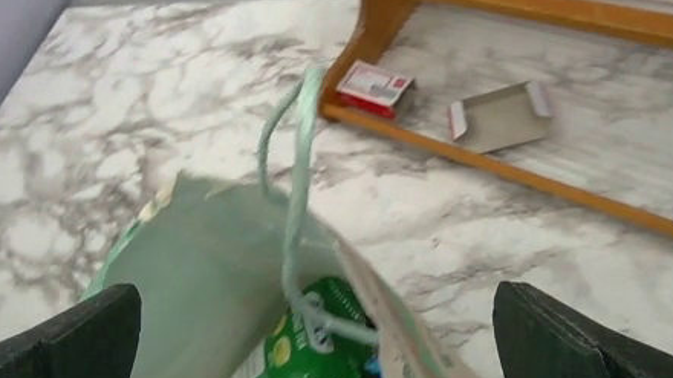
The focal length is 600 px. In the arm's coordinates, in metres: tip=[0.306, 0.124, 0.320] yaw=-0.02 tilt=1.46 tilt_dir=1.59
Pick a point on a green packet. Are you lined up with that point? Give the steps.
Green packet: pixel (302, 361)
Spot straight below the gripper: (383, 368)
Error right in the picture ≈ -0.073 m
Error up in the picture ≈ 0.046 m
Picture right, in the arm's axes = (cos(yaw), sin(yaw)) = (cos(-0.02), sin(-0.02)) = (1.000, -0.020)
Picture up, in the arm's axes = (-sin(yaw), cos(yaw)) = (0.020, 1.000)
Move = error right · picture right + error up · picture up = -0.073 · (1.000, -0.020) + 0.046 · (0.020, 1.000) = (-0.072, 0.047) m
Target = tip + move = (0.306, 0.124) + (-0.072, 0.047) = (0.234, 0.171) m
Distance to move = √((-0.072)² + 0.047²) = 0.086 m
Lined up (within 0.02 m)? 0.086 ≥ 0.02, so no
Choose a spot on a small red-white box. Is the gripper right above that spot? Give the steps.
Small red-white box: pixel (373, 89)
Spot straight below the gripper: (383, 368)
Error right in the picture ≈ -0.052 m
Error up in the picture ≈ 0.334 m
Picture right, in the arm's axes = (cos(yaw), sin(yaw)) = (cos(-0.02), sin(-0.02)) = (1.000, -0.020)
Picture up, in the arm's axes = (-sin(yaw), cos(yaw)) = (0.020, 1.000)
Move = error right · picture right + error up · picture up = -0.052 · (1.000, -0.020) + 0.334 · (0.020, 1.000) = (-0.045, 0.335) m
Target = tip + move = (0.306, 0.124) + (-0.045, 0.335) = (0.261, 0.459) m
Distance to move = √((-0.045)² + 0.335²) = 0.338 m
Lined up (within 0.02 m)? 0.338 ≥ 0.02, so no
